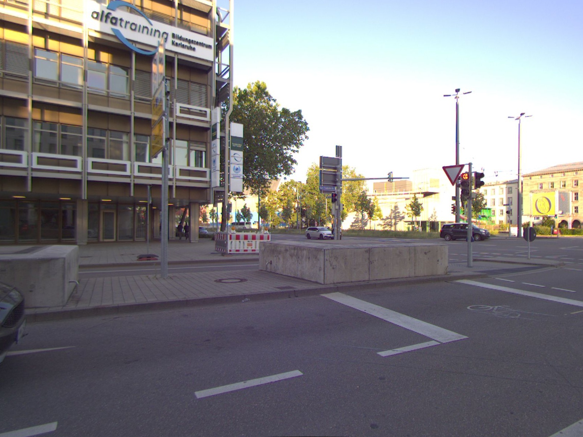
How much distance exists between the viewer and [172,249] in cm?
1992

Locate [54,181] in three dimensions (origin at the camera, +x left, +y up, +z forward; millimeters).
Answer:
(13726, 2071, 21637)

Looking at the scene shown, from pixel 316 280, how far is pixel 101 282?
4618 mm

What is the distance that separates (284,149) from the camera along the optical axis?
118ft

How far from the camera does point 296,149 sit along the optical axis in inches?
1376

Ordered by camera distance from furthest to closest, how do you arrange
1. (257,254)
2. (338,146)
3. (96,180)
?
(338,146) > (96,180) > (257,254)

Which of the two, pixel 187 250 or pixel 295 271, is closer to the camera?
pixel 295 271

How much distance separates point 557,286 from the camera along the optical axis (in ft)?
25.7

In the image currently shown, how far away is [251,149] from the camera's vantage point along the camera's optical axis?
35890 millimetres

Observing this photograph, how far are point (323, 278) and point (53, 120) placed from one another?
70.2 feet

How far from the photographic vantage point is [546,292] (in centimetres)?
714

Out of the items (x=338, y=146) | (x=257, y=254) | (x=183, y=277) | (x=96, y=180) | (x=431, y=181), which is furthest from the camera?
(x=431, y=181)

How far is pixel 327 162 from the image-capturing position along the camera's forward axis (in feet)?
91.5

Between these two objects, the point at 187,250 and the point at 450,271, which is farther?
the point at 187,250

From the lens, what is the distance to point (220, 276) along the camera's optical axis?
8763 mm

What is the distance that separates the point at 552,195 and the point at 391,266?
82.6 metres

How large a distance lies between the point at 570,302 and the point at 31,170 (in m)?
24.0

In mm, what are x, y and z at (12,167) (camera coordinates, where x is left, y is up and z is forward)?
(14720, 2596, 19843)

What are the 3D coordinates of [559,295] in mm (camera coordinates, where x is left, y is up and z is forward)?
(-5399, -1497, 6949)

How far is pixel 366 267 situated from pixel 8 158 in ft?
71.2

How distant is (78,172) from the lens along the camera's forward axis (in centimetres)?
2138

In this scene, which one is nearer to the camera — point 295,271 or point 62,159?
point 295,271

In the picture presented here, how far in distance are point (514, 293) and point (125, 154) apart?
911 inches
